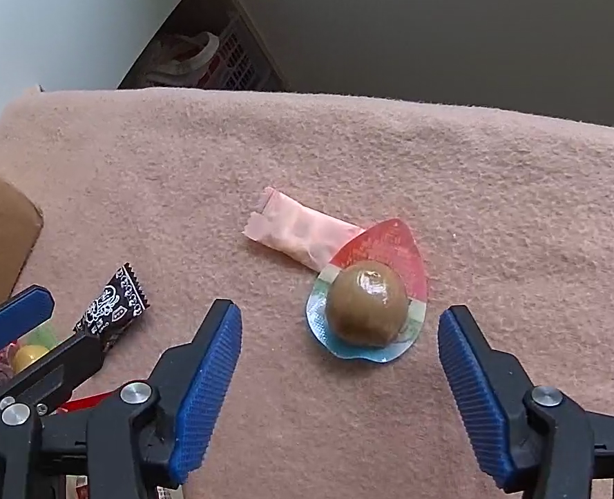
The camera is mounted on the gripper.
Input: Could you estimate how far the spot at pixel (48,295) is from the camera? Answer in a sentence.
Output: The depth of the spot at pixel (48,295) is 6.0 in.
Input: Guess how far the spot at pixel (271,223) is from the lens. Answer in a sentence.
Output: The range from the camera to the spot at pixel (271,223) is 6.5 in.
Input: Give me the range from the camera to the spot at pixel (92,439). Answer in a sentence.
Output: The spot at pixel (92,439) sits 2.6 in from the camera.
